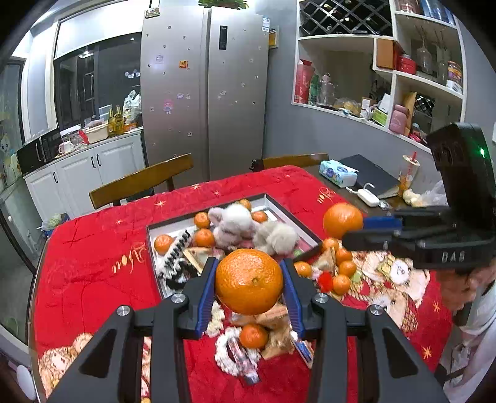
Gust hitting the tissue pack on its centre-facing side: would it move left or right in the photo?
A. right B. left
A. right
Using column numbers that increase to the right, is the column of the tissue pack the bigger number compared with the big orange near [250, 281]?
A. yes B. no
A. yes
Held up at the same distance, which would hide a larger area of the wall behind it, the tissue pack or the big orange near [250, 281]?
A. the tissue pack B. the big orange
A. the tissue pack
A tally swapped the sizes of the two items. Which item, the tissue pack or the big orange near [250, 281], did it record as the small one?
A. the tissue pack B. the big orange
A. the tissue pack
